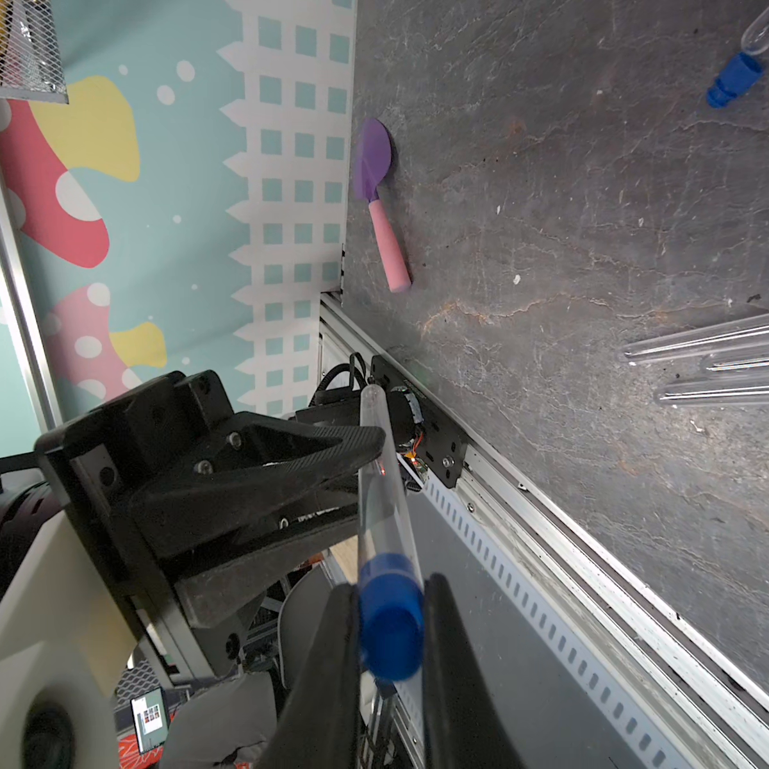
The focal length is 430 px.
What forward advance puts the fingertips level with the blue stopper located at (743, 70) in centimeters? Reply in plain English.
Estimated 18.8 cm.
left/right distance from the fingertips to the blue stopper located at (743, 70)
Give it in centimeters. Reply in plain English.
About 17.3 cm to the right.
In the gripper frame, how far must I translate up or down so I'm aligned with the blue stopper located at (743, 70) in centimeters? Reply in plain English.
The blue stopper located at (743, 70) is 11.7 cm up.
